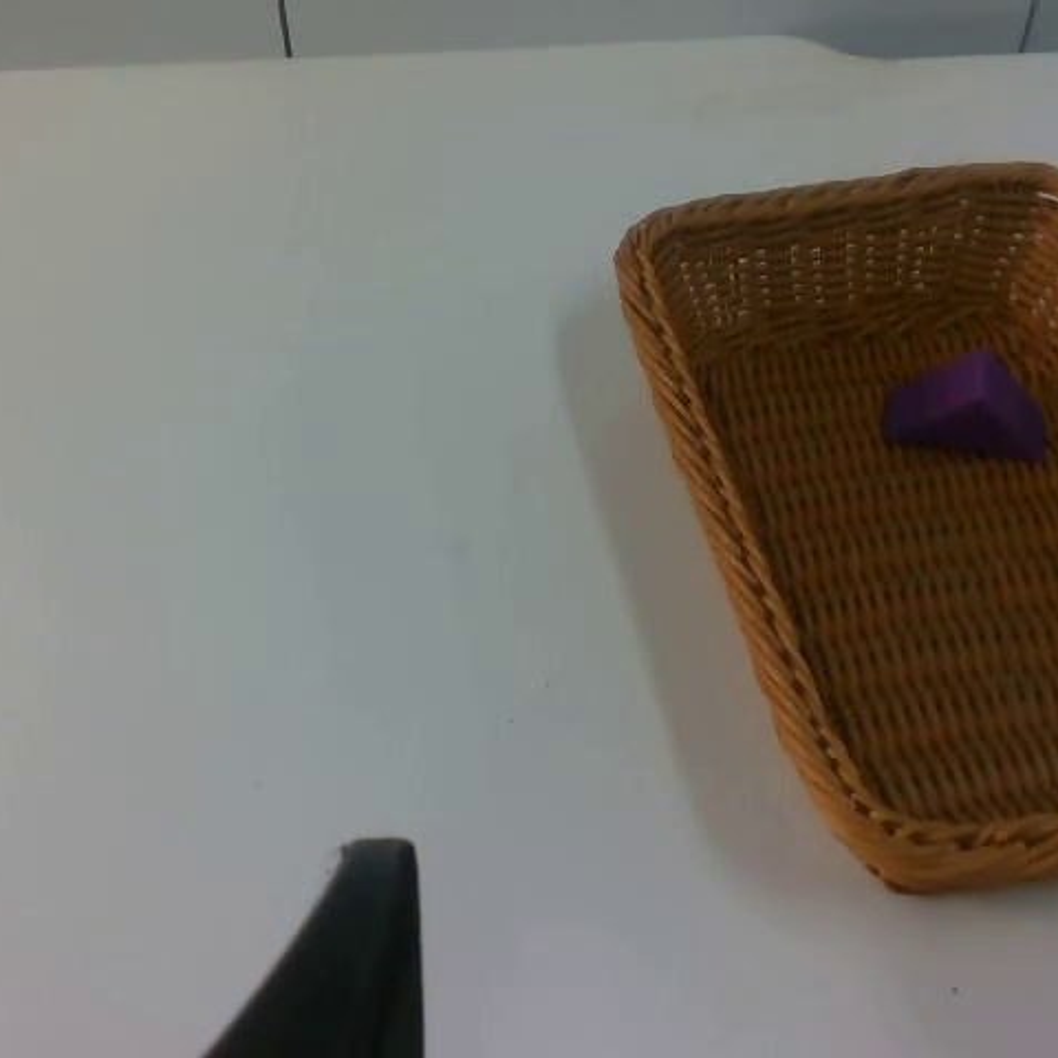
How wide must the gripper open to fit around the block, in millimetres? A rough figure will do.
39 mm.

